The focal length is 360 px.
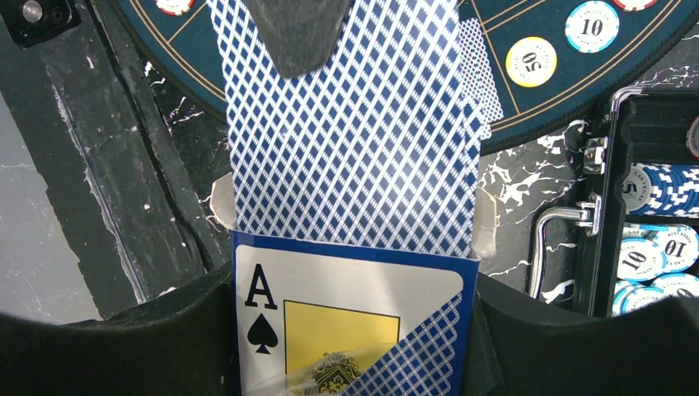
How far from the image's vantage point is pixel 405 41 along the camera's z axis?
76 millimetres

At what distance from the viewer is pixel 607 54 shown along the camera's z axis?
286 millimetres

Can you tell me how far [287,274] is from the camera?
0.300 feet

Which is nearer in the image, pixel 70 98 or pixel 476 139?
pixel 476 139

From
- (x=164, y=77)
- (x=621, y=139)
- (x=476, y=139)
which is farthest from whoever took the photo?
(x=164, y=77)

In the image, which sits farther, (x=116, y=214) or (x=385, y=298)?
(x=116, y=214)

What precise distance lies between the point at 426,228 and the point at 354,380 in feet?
0.147

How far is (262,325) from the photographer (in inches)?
3.77

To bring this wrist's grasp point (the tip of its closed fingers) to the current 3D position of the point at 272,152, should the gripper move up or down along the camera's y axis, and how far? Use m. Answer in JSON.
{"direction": "up", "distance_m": 0.031}

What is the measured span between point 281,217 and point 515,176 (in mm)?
273

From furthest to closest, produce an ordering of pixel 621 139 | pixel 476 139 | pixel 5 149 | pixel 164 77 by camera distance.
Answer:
pixel 5 149 > pixel 164 77 > pixel 621 139 > pixel 476 139

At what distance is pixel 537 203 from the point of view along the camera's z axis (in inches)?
12.19

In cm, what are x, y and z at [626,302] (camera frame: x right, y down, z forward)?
(22.8, 8.3, 29.1)

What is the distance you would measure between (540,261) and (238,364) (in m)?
0.288

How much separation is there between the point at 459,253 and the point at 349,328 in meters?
0.033

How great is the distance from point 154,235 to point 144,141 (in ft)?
0.307

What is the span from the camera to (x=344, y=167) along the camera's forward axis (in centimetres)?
8.5

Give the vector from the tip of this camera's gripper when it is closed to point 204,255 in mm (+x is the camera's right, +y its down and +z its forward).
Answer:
(-142, 34, 204)

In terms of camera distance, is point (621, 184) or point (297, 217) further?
point (621, 184)

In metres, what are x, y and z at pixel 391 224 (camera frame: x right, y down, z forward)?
(0.010, 0.005, 0.084)

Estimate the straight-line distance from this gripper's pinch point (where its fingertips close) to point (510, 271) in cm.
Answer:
22.7

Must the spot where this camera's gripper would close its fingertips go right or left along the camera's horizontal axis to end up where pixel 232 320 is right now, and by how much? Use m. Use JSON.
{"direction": "left", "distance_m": 0.030}

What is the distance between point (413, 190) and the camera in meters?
0.082

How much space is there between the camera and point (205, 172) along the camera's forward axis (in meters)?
0.342

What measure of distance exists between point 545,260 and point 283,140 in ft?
0.980

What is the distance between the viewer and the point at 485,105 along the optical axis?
11.85 inches

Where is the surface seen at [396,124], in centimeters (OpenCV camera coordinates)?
(1.1, -1.7, 8.1)
